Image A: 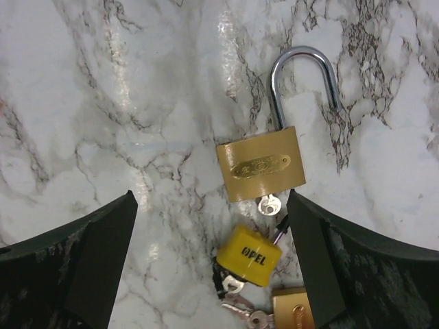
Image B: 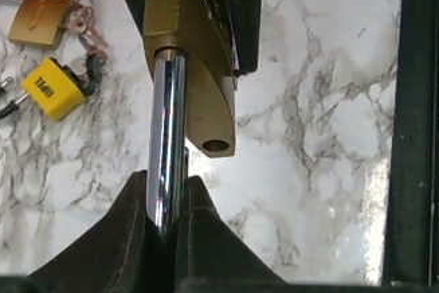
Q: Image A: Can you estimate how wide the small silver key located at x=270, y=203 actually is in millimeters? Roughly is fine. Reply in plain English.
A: Width-wise, the small silver key located at x=270, y=203 comes in at 19 mm.
